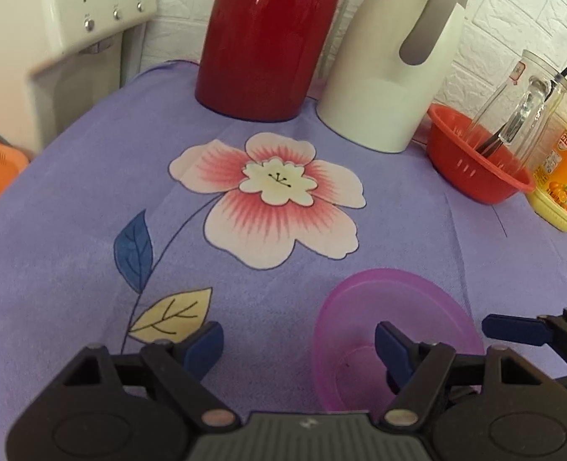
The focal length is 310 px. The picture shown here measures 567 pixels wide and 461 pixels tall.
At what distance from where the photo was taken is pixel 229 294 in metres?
0.17

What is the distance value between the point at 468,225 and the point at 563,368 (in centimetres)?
19.2

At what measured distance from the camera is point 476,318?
20.8cm

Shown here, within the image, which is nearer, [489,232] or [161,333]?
[161,333]

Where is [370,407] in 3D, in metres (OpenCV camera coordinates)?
(0.045, 0.095, 0.144)

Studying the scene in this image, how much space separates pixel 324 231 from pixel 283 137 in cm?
12.9

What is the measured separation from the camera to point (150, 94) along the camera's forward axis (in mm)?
310

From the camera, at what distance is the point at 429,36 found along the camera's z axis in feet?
0.70

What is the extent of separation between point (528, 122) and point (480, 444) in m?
0.40

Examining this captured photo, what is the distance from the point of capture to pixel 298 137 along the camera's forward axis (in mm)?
316

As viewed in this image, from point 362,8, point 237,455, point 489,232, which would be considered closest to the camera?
point 237,455

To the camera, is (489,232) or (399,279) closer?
(399,279)

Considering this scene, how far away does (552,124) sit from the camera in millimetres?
383

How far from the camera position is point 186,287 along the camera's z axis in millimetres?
167

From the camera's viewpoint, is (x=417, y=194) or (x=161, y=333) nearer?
(x=161, y=333)

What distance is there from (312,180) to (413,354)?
18.9 cm

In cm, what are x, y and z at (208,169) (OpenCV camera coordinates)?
(-6.0, -4.8, 24.0)

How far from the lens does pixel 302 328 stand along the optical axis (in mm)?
170

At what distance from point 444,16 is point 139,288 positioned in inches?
12.07

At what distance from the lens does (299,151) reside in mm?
292

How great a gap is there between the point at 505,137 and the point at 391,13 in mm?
208

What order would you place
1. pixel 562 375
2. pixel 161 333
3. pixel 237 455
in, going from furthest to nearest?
pixel 562 375
pixel 161 333
pixel 237 455

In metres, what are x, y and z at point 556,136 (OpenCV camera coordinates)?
(0.491, -0.187, 0.389)
